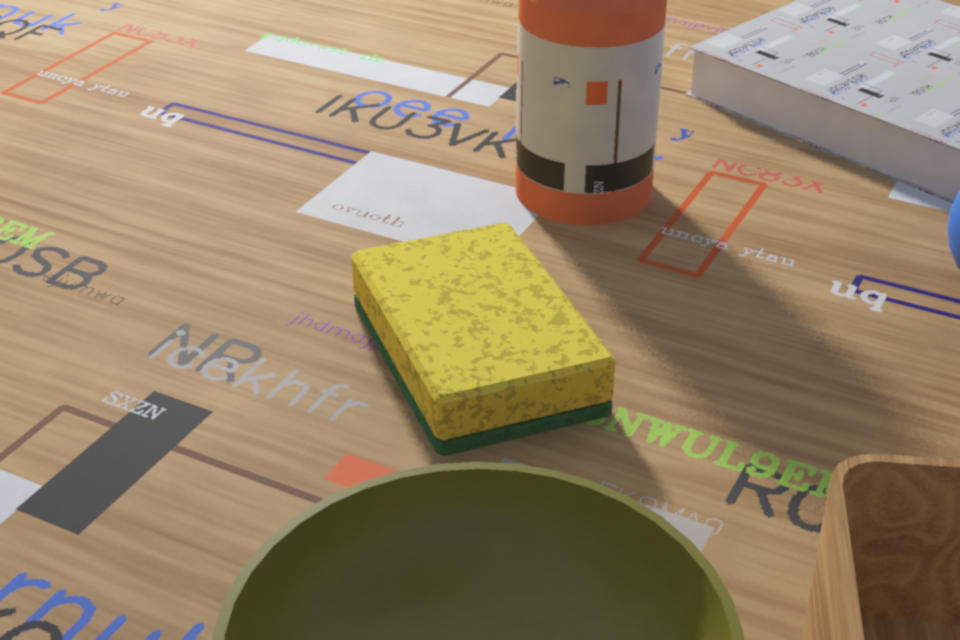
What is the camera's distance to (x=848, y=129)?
638 millimetres

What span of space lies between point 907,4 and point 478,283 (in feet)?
1.12

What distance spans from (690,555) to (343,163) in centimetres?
31.8

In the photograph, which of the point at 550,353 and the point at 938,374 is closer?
the point at 550,353

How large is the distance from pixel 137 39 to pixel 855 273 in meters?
0.40

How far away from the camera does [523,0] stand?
0.56 metres

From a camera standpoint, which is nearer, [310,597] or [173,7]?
[310,597]

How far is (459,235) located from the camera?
54.1cm

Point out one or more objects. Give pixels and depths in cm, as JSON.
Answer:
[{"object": "sponge", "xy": [481, 338], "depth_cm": 48.5}]

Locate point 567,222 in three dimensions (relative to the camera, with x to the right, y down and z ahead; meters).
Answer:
(0.037, -0.041, 0.597)

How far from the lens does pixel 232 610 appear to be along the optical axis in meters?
0.36

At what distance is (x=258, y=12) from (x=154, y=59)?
0.255 feet

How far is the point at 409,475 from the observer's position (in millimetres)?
404

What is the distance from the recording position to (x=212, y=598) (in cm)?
41.8

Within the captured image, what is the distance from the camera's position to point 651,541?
0.39 m

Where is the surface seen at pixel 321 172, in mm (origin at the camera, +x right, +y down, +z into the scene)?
(-71, -66, 634)

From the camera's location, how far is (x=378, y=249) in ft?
1.75

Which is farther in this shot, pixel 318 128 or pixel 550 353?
pixel 318 128
